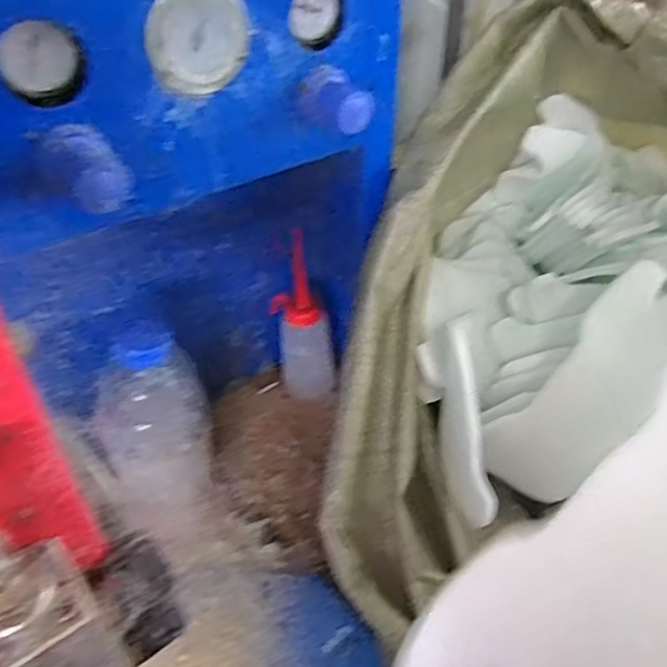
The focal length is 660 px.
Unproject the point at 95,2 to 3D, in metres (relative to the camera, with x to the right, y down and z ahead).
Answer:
(-0.113, -0.159, 0.335)

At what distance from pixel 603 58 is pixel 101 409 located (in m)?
0.532

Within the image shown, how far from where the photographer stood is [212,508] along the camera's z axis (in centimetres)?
59.8

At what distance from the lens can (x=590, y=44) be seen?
1.851 ft

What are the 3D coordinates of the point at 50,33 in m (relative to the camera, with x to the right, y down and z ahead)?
(-0.136, -0.145, 0.339)

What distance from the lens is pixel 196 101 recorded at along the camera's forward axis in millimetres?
395

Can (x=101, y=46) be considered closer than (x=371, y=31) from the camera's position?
Yes

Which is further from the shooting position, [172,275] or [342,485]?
[172,275]

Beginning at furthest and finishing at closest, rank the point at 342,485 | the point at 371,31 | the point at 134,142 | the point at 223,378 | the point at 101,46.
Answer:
the point at 223,378 > the point at 342,485 > the point at 371,31 > the point at 134,142 > the point at 101,46

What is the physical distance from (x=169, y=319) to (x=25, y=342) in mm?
125

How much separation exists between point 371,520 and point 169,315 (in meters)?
0.263

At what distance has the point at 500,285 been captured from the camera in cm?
68.3

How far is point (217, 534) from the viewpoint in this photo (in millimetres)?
588

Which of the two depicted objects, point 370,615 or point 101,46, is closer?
point 101,46

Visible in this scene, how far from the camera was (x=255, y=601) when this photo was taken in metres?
0.532

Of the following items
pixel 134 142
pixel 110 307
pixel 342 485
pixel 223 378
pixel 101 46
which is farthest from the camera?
pixel 223 378

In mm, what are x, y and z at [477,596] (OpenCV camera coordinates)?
(66, 120, 296)

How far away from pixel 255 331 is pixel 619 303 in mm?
354

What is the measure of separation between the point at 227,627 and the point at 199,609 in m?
0.030

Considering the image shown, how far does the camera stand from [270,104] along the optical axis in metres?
0.423

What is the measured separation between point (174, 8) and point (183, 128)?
0.066m

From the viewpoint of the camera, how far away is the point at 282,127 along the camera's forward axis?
17.20 inches

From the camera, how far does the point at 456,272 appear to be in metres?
0.647
